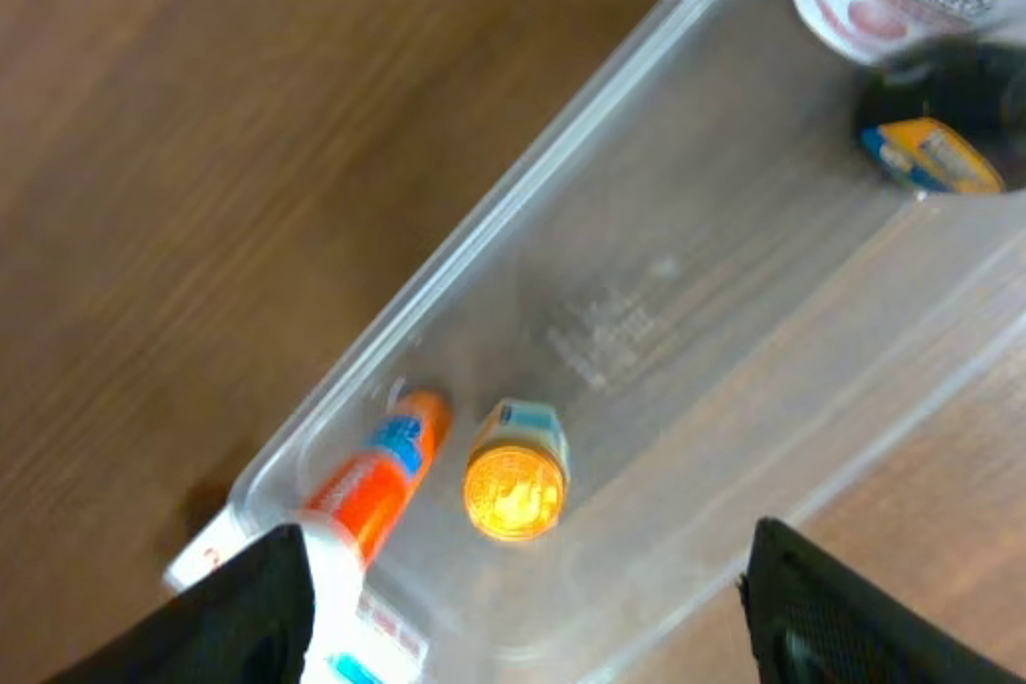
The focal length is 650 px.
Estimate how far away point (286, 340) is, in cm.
30.0
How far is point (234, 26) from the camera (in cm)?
27.5
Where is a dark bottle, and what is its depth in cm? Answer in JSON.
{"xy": [983, 112], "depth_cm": 19.2}
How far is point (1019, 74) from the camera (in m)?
0.184
